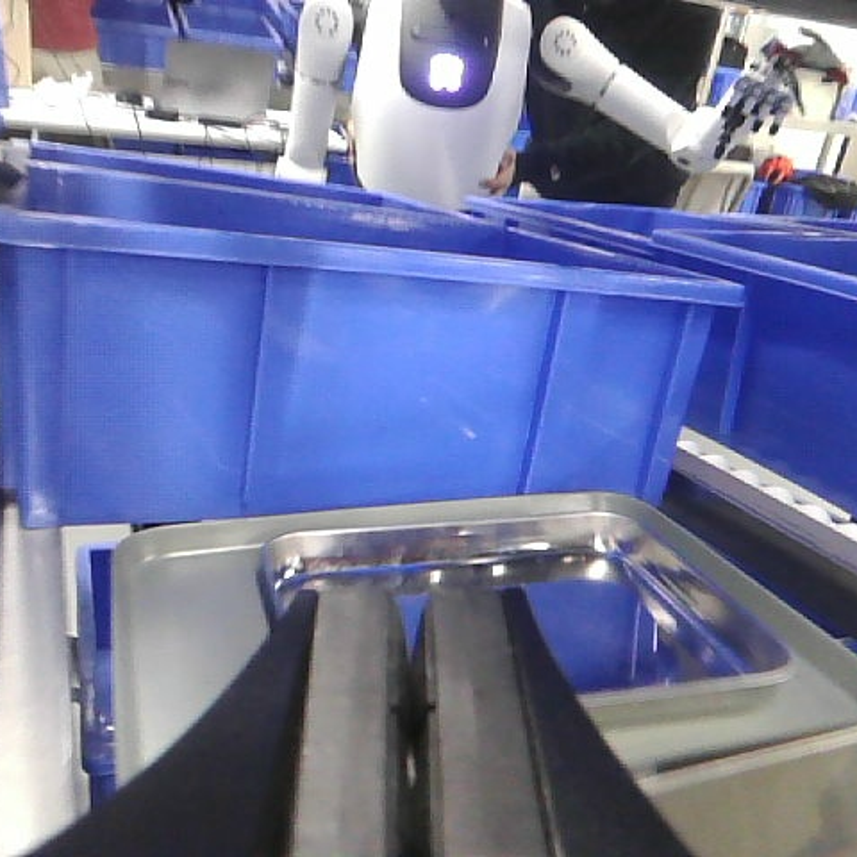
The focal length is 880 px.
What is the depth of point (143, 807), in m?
0.071
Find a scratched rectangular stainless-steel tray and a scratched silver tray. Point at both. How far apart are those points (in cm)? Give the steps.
Scratched rectangular stainless-steel tray: at (215, 566), depth ~ 46.9 cm
Scratched silver tray: at (672, 615), depth ~ 50.7 cm
Difference in the image plane ~ 25.7 cm
Depth difference = 50.7 - 46.9 = 3.8 cm
Distance = sqrt(difference in the image plane**2 + depth difference**2) = sqrt(25.7**2 + 3.8**2) = 26.0 cm
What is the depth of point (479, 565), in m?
0.532
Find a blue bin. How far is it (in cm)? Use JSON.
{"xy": [322, 356], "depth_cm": 52.0}
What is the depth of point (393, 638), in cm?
10.4
